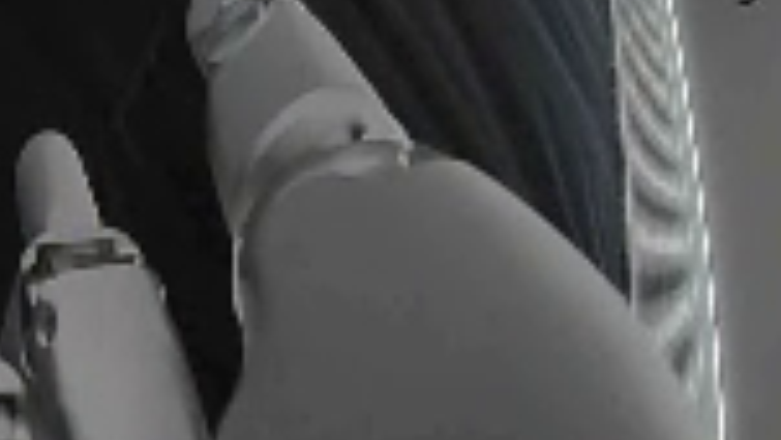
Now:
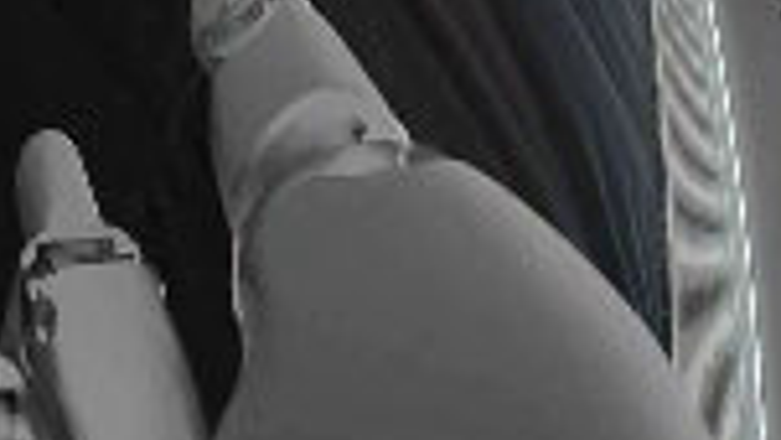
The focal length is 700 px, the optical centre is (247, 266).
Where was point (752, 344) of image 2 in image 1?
[710, 331]
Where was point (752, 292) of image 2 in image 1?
[711, 281]
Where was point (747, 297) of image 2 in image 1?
[705, 286]
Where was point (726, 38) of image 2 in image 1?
[684, 27]
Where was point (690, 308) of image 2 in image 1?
[648, 295]
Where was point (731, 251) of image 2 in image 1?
[690, 239]
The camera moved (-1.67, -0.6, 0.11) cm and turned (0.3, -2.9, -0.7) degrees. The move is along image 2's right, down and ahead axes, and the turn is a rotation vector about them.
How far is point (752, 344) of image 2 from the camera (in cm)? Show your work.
Same point in image 1: (710, 331)
Lens distortion: too large to triangulate
Estimated depth ~ 134.6 cm
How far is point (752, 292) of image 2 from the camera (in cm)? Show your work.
Same point in image 1: (711, 281)
Lens distortion: too large to triangulate
Estimated depth ~ 140.9 cm
